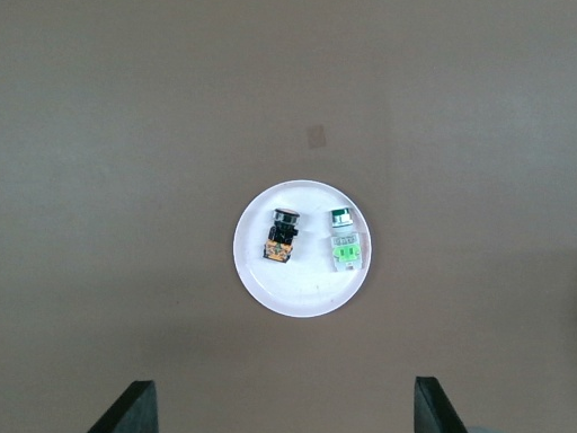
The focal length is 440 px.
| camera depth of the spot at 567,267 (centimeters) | 56.6 |
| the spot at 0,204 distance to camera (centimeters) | 64.5 |
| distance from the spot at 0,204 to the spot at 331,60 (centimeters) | 51.0 |
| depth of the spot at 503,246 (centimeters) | 57.4 |
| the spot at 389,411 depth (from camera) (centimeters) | 60.0 |
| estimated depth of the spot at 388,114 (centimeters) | 58.3 |
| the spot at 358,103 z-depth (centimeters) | 58.7 |
